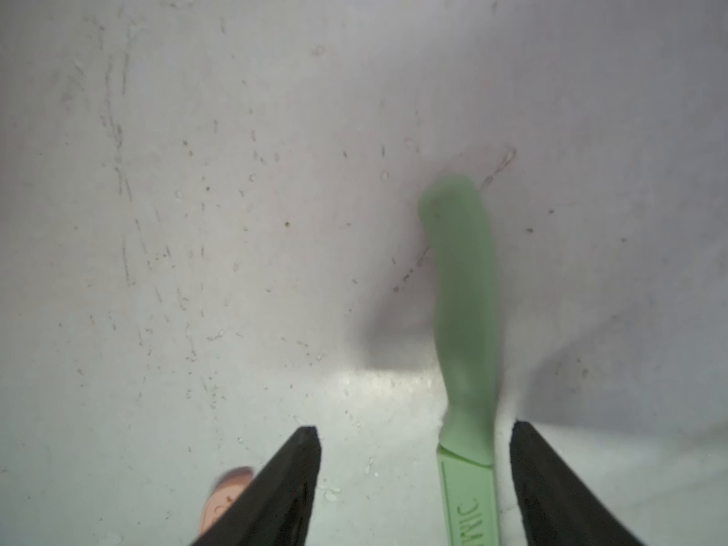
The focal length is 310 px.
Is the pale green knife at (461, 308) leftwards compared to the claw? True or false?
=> false
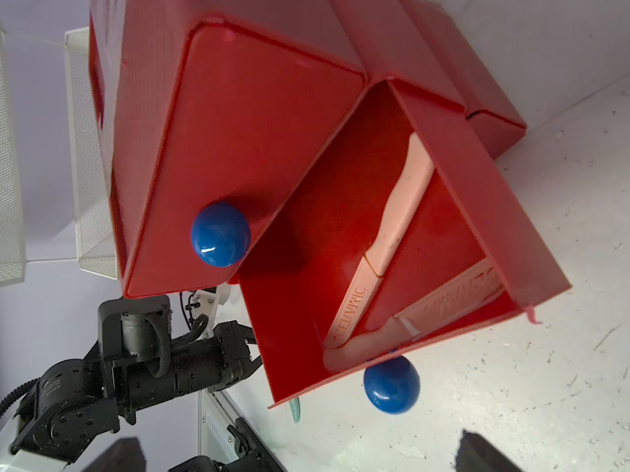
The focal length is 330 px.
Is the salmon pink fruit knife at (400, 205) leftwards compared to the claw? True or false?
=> false
